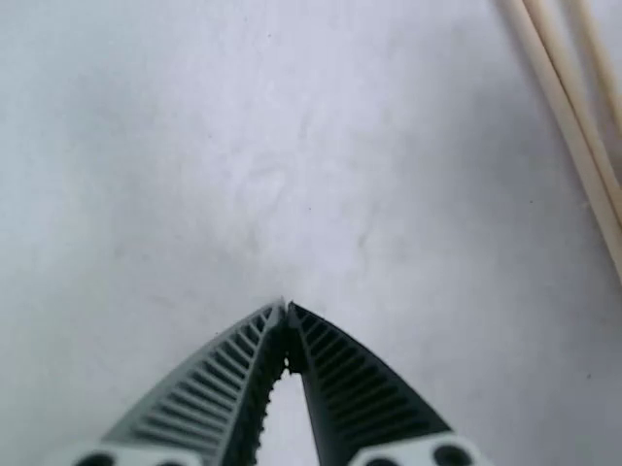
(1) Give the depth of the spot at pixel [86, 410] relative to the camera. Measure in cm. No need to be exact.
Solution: Roughly 17 cm.
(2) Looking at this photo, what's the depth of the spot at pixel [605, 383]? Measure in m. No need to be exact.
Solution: The depth is 0.15 m.
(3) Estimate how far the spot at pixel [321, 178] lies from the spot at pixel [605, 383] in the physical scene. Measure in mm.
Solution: Roughly 121 mm in a straight line.
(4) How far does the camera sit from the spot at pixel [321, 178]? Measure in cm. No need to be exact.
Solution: Approximately 17 cm.
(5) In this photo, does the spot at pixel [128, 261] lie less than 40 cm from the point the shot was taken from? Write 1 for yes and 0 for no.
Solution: 1
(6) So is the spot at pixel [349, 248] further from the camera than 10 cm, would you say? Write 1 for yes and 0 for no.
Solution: 1
